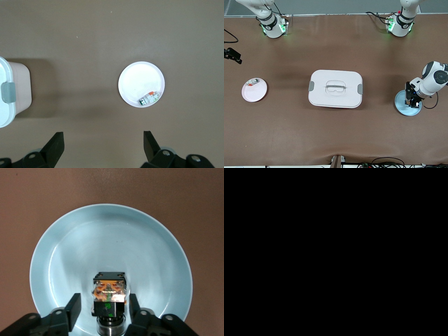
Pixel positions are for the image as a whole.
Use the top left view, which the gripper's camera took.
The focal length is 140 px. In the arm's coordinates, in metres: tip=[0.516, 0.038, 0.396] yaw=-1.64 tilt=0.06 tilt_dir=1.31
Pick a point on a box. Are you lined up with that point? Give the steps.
Box: pixel (7, 108)
Spot straight below the gripper: (115, 88)
Gap right in the picture ≈ -0.338 m
Gap up in the picture ≈ -0.040 m
Picture right, in the arm's axes = (cos(yaw), sin(yaw)) = (cos(-1.64), sin(-1.64)) = (-0.069, -0.998)
Picture up, in the arm's axes = (-sin(yaw), cos(yaw)) = (0.998, -0.069)
Move = gap right × picture right + gap up × picture up = -0.338 × (-0.069, -0.998) + (-0.040) × (0.998, -0.069) = (-0.017, 0.340) m
Goal = tip + move = (0.516, 0.038) + (-0.017, 0.340) = (0.499, 0.378) m
Distance to move = √((-0.017)² + 0.340²) = 0.340 m
Lined up (within 0.02 m)? 0.340 ≥ 0.02, so no
